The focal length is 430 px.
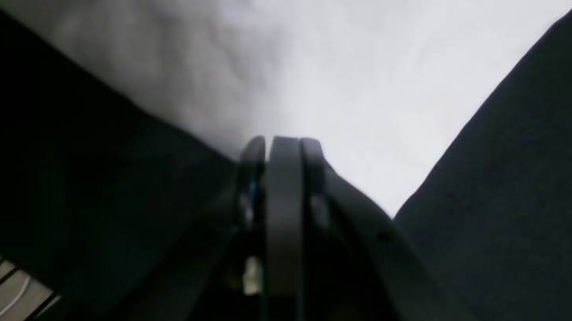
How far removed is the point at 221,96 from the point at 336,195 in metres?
0.100

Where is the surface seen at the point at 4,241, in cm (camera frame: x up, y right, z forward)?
(-3.5, -12.2, 18.3)

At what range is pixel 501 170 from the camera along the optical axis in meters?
0.192

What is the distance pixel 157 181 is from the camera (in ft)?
0.601

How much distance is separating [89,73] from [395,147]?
0.429 ft

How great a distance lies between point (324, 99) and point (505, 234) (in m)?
0.105

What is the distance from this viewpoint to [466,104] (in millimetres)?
187

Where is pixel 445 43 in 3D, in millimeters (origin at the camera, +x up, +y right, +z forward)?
(49, 67, 185)

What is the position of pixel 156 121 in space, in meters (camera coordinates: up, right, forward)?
(0.016, -0.054, 0.181)

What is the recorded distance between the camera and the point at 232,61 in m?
0.179

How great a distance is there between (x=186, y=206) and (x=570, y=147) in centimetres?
17.4

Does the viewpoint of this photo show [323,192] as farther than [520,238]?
No

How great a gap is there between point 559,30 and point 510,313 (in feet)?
0.427

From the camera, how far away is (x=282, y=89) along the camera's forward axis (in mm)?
181

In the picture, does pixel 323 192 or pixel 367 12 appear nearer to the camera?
pixel 323 192

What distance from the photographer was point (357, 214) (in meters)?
0.087

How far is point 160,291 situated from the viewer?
0.067 m

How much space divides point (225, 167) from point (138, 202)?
41 millimetres

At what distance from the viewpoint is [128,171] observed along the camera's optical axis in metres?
0.183

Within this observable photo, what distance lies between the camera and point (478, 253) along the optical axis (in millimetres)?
195

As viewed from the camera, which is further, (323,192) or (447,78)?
(447,78)
